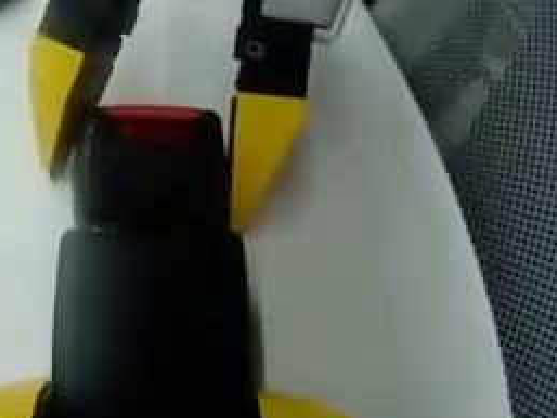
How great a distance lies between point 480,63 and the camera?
22.9cm

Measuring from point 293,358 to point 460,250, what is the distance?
0.089 meters

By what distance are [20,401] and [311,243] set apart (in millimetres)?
109

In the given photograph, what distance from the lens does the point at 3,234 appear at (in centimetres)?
13.1

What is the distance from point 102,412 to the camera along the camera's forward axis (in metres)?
0.090

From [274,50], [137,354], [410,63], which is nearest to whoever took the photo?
[137,354]

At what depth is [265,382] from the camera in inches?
5.25

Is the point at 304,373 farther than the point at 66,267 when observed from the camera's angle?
Yes

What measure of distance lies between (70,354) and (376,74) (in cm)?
20.0

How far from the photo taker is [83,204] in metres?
0.133

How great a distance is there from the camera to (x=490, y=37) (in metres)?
0.224

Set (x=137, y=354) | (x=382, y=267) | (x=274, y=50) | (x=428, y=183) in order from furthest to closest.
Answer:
(x=428, y=183)
(x=382, y=267)
(x=274, y=50)
(x=137, y=354)

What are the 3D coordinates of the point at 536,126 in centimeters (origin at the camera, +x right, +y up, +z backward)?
(13.1, 3.6, -20.1)

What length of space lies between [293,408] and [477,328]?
0.098 m

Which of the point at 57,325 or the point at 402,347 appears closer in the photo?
the point at 57,325

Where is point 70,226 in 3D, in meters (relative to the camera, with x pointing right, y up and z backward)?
(-0.068, -0.006, -0.141)

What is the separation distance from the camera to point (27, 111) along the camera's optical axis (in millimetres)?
161

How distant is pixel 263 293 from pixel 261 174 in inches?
1.51

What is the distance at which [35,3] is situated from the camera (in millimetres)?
200

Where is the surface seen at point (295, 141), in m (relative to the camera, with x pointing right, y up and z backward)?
(0.008, 0.027, -0.190)

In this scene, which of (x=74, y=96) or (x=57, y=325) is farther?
(x=74, y=96)

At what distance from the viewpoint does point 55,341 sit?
9.8cm

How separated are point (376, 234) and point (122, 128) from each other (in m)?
0.101
